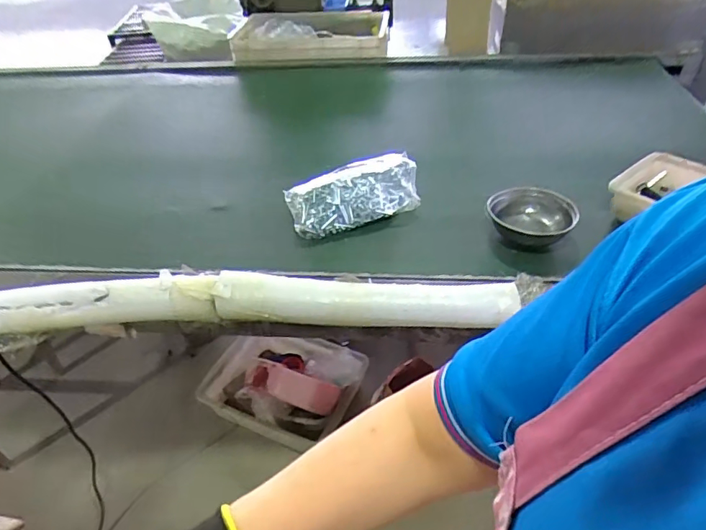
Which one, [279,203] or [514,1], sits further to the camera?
[514,1]

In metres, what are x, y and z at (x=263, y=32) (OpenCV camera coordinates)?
(-0.319, -0.827, 1.776)

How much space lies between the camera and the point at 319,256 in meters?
0.973

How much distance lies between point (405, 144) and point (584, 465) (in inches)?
62.43

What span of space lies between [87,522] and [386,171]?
1.281m

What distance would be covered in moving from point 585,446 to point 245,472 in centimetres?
151.2

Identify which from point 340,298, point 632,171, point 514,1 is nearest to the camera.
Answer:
point 340,298

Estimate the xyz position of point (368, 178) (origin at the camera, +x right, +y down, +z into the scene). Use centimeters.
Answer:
(3.2, -18.2, 105.0)

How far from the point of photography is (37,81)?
1.346m

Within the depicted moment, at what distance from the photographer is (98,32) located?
7.394ft

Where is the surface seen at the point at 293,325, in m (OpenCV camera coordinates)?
(-0.102, 0.105, 0.864)

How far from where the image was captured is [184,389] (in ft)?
6.710

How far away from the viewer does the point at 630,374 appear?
0.693ft

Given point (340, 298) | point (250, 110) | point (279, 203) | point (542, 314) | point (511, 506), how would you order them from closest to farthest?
point (511, 506), point (542, 314), point (340, 298), point (279, 203), point (250, 110)

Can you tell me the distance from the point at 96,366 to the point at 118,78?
3.552 ft

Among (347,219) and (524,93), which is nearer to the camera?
(347,219)

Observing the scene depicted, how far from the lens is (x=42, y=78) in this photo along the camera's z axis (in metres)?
1.341

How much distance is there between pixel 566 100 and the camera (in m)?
1.640

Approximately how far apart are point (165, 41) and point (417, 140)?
4.399ft

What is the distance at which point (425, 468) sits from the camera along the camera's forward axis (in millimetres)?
351

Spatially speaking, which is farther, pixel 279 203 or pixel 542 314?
pixel 279 203

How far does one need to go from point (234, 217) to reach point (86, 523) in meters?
1.001

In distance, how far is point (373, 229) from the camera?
1.002 meters
